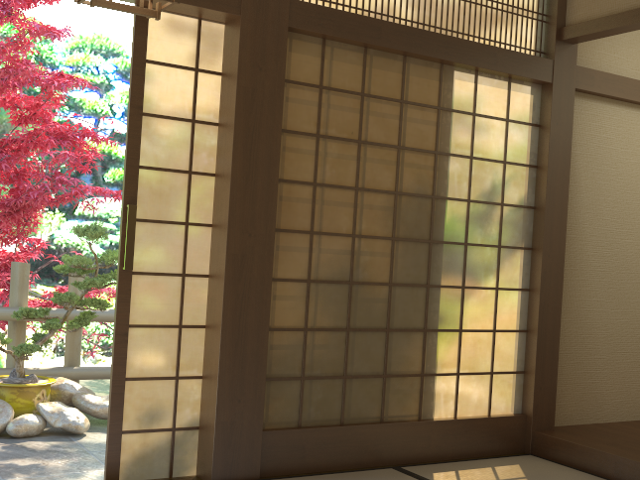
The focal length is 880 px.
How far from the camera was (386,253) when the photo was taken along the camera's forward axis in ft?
15.6

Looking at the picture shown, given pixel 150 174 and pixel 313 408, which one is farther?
pixel 313 408

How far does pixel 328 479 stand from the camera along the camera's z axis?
4357mm

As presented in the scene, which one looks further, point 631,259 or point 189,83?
point 631,259

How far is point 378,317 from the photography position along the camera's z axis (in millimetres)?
4744

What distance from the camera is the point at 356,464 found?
15.2 ft

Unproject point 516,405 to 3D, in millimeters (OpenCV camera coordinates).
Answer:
(1186, 998, 5256)

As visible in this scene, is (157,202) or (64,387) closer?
(157,202)

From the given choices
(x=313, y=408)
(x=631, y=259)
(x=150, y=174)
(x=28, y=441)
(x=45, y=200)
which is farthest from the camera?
(x=45, y=200)

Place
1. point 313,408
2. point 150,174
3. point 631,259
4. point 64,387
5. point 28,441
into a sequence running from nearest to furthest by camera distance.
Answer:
point 150,174 < point 313,408 < point 28,441 < point 631,259 < point 64,387

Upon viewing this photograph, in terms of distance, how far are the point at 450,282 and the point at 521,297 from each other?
1.81ft

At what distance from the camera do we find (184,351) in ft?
14.2

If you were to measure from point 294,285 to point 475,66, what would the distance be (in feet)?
5.37

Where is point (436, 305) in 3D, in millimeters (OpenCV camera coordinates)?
(656, 373, 4939)

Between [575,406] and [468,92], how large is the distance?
209 cm

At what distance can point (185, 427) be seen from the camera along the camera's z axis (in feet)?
14.2

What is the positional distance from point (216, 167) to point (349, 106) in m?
0.80

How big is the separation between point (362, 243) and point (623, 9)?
1.99 m

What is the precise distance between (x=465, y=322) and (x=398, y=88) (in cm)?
139

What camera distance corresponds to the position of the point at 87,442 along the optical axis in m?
5.34

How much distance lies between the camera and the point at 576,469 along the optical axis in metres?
4.84

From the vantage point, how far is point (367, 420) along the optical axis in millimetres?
4725

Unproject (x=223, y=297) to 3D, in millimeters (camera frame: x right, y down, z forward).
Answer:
(-455, 271, 4194)
